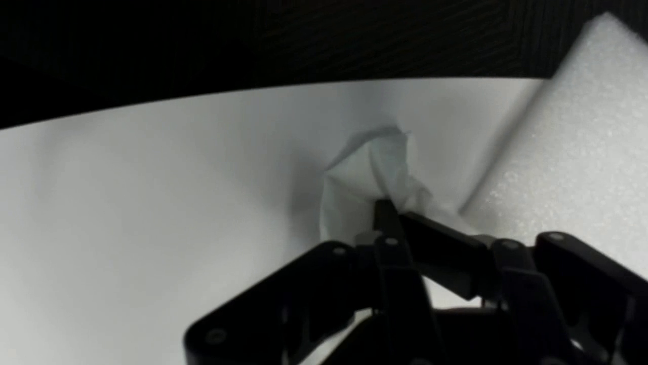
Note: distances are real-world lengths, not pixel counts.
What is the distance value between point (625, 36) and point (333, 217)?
0.535 ft

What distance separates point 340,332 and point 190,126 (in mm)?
110

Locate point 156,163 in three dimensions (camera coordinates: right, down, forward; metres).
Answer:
(-0.076, -0.009, 0.167)

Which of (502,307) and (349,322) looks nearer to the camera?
(502,307)

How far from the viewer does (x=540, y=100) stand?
6.97 inches

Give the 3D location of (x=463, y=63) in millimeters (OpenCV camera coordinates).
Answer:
(337, -296, 909)

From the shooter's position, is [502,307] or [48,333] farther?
[48,333]

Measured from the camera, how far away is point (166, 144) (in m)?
0.17

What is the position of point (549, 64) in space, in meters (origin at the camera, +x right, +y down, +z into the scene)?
(0.547, -0.293, 0.912)

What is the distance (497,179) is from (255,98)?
0.12 metres

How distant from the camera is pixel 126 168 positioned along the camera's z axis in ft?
0.55

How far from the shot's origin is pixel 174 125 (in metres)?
0.17

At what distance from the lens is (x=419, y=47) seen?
0.90m

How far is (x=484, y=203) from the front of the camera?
177mm

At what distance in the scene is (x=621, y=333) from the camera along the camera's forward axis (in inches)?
3.63

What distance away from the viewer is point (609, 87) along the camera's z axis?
0.18 metres

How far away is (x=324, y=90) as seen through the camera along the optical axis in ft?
0.56

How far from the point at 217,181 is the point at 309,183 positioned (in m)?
0.04

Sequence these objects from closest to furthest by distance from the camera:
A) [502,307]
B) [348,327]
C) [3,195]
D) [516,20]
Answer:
[502,307]
[348,327]
[3,195]
[516,20]

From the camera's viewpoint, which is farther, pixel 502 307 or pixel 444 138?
pixel 444 138

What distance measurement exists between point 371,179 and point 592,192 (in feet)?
0.36

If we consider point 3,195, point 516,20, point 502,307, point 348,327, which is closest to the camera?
point 502,307

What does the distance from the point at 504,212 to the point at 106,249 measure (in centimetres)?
18.5
